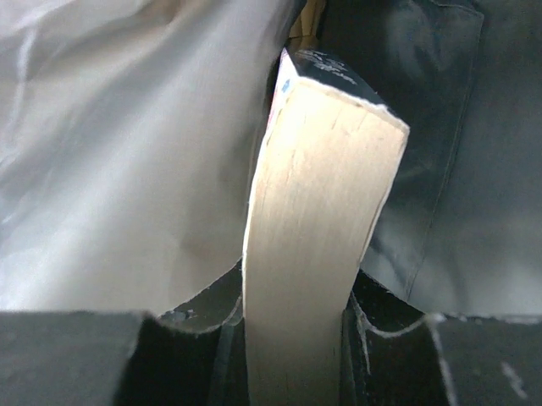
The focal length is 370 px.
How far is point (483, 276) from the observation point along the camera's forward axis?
0.21 metres

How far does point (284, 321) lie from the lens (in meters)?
0.08

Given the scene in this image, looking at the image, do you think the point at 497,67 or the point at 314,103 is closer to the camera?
the point at 314,103

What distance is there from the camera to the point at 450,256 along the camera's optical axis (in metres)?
0.23

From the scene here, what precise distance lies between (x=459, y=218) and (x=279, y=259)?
0.626 ft

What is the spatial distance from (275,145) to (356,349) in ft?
0.13

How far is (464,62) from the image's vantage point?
219 mm

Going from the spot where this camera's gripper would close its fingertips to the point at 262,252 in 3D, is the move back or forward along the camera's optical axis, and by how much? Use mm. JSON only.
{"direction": "back", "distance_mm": 74}

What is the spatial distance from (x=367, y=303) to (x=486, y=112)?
181mm

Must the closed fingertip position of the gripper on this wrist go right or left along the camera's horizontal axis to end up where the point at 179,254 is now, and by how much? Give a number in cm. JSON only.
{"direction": "left", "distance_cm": 5.3}

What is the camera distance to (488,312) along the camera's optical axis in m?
0.21

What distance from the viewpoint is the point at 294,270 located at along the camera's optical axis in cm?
7.7

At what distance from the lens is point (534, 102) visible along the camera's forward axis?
0.590ft

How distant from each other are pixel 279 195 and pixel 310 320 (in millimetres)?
30

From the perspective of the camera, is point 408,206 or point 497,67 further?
point 408,206

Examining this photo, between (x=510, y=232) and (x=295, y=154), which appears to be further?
(x=510, y=232)

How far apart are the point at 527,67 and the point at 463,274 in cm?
12.6

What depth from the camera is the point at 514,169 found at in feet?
0.63

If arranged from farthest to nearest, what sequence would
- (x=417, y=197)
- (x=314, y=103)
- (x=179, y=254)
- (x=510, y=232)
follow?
(x=417, y=197), (x=510, y=232), (x=179, y=254), (x=314, y=103)

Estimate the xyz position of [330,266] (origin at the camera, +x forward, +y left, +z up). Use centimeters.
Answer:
(7.7, -1.3, -1.4)

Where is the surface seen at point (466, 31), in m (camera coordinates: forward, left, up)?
(0.217, -0.121, 0.107)

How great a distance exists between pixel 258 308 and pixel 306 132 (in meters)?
0.04

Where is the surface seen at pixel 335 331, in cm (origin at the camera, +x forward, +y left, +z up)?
(8.2, -1.5, -2.9)

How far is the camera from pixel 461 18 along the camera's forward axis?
220 millimetres

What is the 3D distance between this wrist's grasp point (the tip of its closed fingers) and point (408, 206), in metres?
0.15

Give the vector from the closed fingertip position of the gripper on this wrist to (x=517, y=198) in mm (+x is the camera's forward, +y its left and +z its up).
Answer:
(41, -124, 20)

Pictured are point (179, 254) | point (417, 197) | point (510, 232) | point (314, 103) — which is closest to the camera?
point (314, 103)
